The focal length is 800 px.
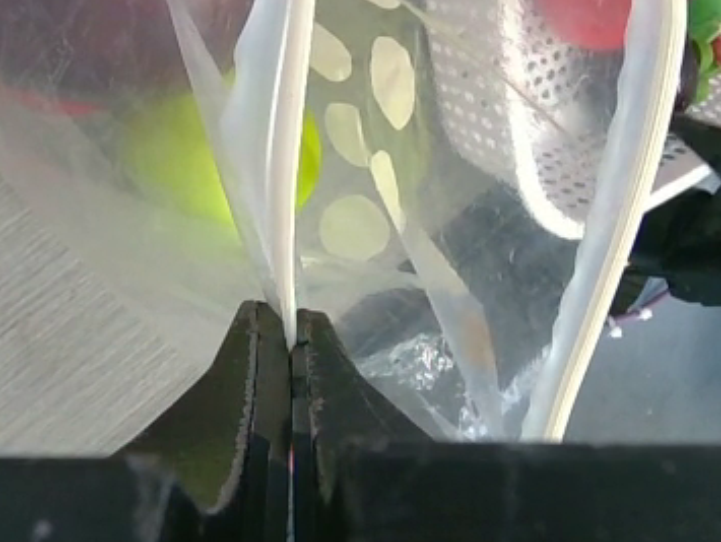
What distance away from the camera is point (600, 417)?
0.676m

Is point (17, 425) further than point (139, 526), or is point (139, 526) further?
point (17, 425)

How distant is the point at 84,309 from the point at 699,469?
0.352m

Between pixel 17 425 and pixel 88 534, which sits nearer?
pixel 88 534

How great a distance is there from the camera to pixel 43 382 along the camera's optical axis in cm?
35.7

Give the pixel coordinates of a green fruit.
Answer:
(185, 155)

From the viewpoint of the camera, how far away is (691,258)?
0.486 metres

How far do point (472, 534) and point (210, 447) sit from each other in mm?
53

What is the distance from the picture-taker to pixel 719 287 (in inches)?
18.82

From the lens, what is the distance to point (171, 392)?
0.404 metres

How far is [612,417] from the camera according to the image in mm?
688

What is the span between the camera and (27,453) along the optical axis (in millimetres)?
364

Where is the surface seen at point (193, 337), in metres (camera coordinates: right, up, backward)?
(-0.084, -0.033, -0.400)

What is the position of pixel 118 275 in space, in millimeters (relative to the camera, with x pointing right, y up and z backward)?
(-112, -2, -362)

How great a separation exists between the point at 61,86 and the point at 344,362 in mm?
251

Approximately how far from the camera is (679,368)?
0.734 m

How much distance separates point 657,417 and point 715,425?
12.2cm
